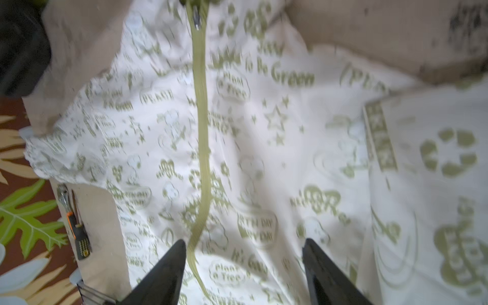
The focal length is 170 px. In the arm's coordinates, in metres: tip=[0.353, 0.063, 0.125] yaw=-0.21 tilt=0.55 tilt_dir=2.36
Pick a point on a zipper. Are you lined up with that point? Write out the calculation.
Zipper: at (197, 11)
Going straight down, the gripper lands at: (289, 184)
Offset right in the picture: about -0.105 m
Offset up in the picture: about 0.177 m
Picture right, in the arm's axes = (cos(yaw), sin(yaw)) = (cos(-0.21), sin(-0.21)) = (0.978, -0.208)
Picture up, in the arm's axes = (-sin(yaw), cos(yaw)) = (0.208, 0.978)
Move = offset right * picture right + offset up * picture up = -0.105 * (0.978, -0.208) + 0.177 * (0.208, 0.978) = (-0.066, 0.195) m
New position = tip + move = (0.353, 0.063) + (-0.066, 0.195) = (0.287, 0.258) m
Distance to move = sqrt((-0.066)^2 + 0.195^2) = 0.206 m
Lined up (within 0.02 m)? 0.206 >= 0.02, so no
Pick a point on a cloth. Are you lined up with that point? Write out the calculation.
Cloth: at (216, 130)
Going straight down, the gripper lands at: (289, 184)
Offset right in the picture: about -0.096 m
Offset up in the picture: about 0.053 m
Picture right, in the arm's axes = (cos(yaw), sin(yaw)) = (cos(-0.21), sin(-0.21)) = (0.978, -0.208)
Picture up, in the arm's axes = (-sin(yaw), cos(yaw)) = (0.208, 0.978)
Move = offset right * picture right + offset up * picture up = -0.096 * (0.978, -0.208) + 0.053 * (0.208, 0.978) = (-0.083, 0.072) m
New position = tip + move = (0.353, 0.063) + (-0.083, 0.072) = (0.270, 0.135) m
Distance to move = sqrt((-0.083)^2 + 0.072^2) = 0.110 m
Lined up (within 0.02 m)? 0.110 >= 0.02, so no
